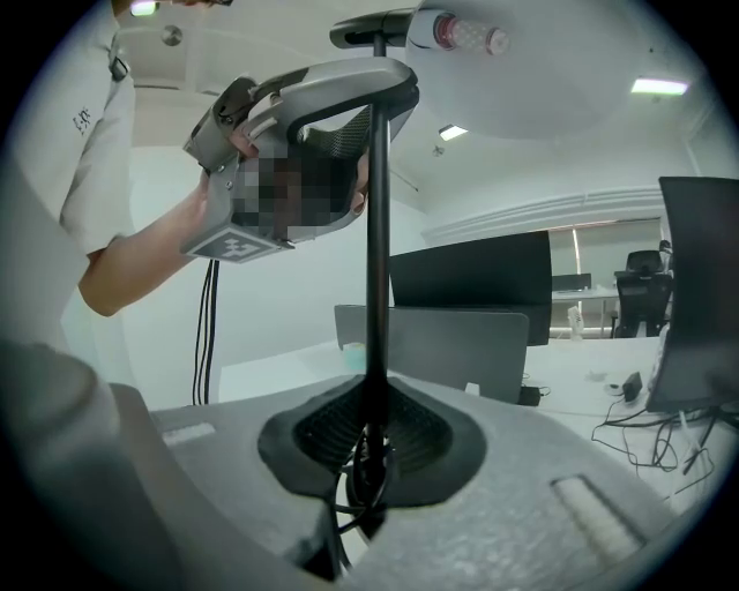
Relative to the camera, is pixel (295,151) nearer than pixel (377,221)?

no

Work out how far pixel (284,345) is from pixel (418,217). (in metres)

3.17 meters

Compute the depth of pixel (519,236) in camera coordinates. (in metres)

0.44 meters

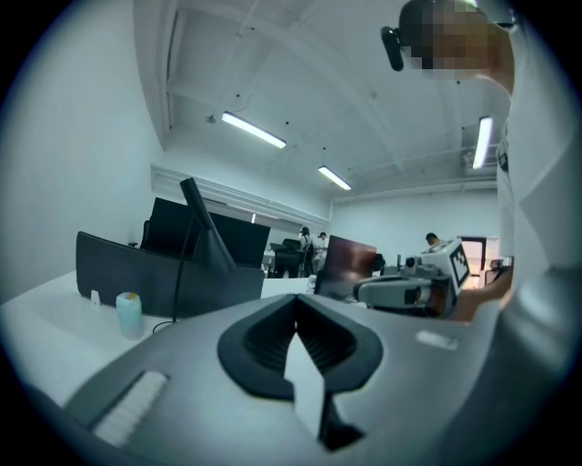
Relative to the camera, is pixel (251,151) nearer than pixel (355,197)?

yes

Work out how far pixel (377,171) is from pixel (355,197). (in metres)

1.20 meters

Compute the depth of pixel (297,267) in camera coordinates. (in metres)

2.41 meters

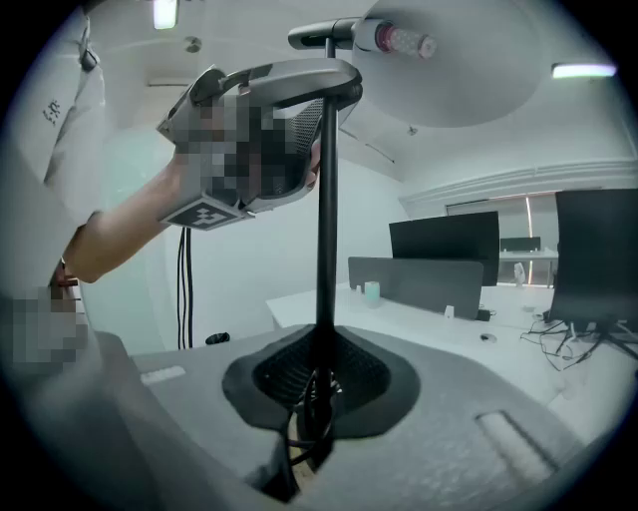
Relative to the camera, is pixel (374,131) nearer than pixel (271,264)?

no

Work out how far pixel (374,131) is from pixel (283,283). (in metres)

3.21 meters

Compute the depth of pixel (351,242) in camera coordinates. (in metres)

2.24 meters

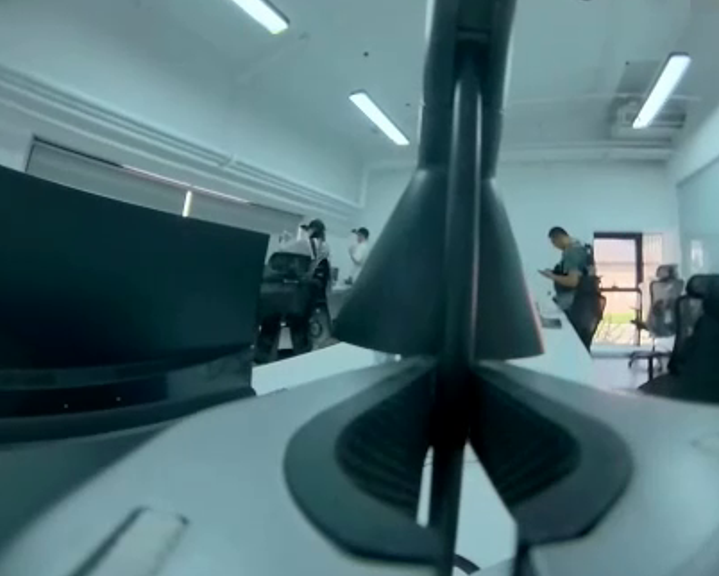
Relative to the camera, is pixel (662,285) nearer than pixel (619,292)?

yes

Work out how far pixel (399,36) is from pixel (582,54). (in metres)

2.09 meters

Compute the depth of pixel (582,54) in camera coordinates. (in metres)

1.52 meters

